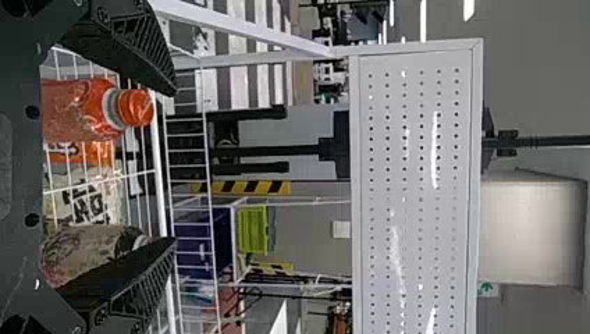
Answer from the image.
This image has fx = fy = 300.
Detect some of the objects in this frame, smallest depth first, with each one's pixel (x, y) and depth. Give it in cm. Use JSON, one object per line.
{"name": "orange bottle", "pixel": [85, 110], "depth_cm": 28.3}
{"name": "clear plastic bottle", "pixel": [68, 253], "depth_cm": 30.8}
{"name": "white perforated metal panel", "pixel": [416, 118], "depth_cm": 45.7}
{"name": "green plastic crate", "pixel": [252, 221], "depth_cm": 197.7}

